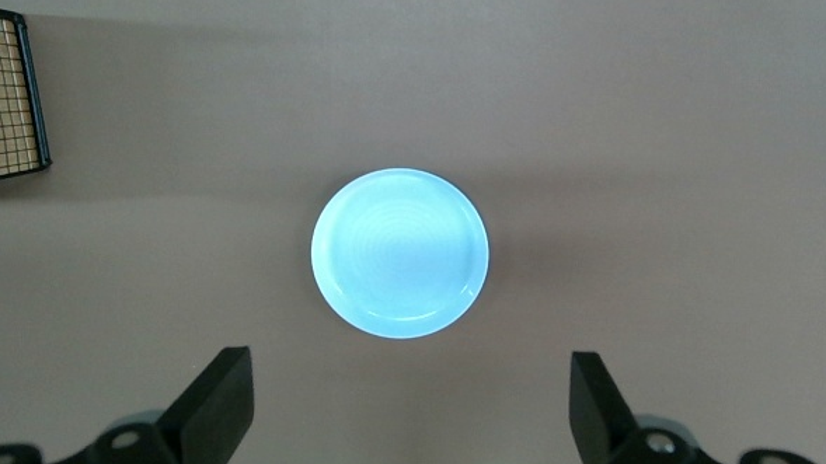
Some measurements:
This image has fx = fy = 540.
the plate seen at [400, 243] distance from lens	58.0 cm
sideways alignment to the plate	left: 4.1 cm
